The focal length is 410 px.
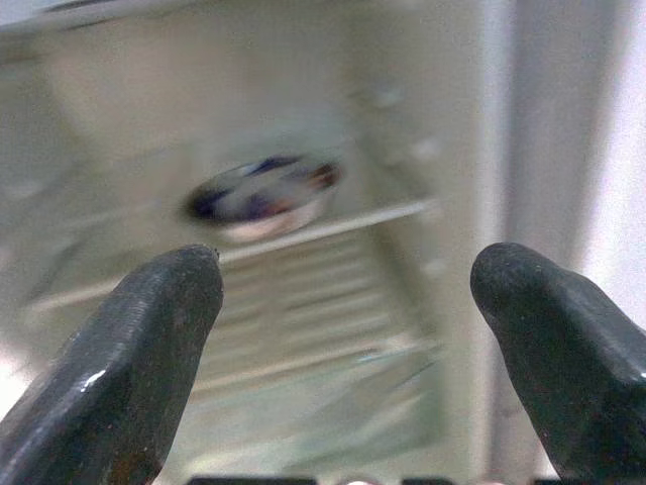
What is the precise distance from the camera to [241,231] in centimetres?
34.9

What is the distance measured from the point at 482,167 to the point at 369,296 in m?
0.278

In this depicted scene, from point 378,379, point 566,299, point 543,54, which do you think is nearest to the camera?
point 566,299

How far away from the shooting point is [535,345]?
0.258 feet

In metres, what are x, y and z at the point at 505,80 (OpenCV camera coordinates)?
(0.101, -0.091, 0.228)

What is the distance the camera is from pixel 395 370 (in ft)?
1.593

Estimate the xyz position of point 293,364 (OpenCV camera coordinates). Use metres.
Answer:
(-0.036, 0.136, 0.458)

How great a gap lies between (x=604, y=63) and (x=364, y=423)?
1.623ft

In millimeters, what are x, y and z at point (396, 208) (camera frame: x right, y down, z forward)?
(64, -30, 372)

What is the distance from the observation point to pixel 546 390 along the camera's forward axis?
0.075 m

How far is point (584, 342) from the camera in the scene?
6.4cm

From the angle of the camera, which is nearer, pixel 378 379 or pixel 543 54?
pixel 543 54

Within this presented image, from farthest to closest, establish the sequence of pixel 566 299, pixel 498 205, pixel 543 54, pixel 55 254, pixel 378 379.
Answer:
pixel 378 379, pixel 55 254, pixel 498 205, pixel 543 54, pixel 566 299

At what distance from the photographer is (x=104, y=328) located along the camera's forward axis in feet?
0.205

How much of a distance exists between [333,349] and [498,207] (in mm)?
261

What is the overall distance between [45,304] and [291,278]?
0.291 m

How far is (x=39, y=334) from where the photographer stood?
379mm

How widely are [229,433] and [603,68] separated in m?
0.500

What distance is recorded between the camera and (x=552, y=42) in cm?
19.5

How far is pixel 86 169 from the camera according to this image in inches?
20.48

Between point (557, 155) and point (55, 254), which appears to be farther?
point (55, 254)

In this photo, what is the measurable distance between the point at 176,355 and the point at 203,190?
1.218ft

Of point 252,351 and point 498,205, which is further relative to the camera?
point 252,351
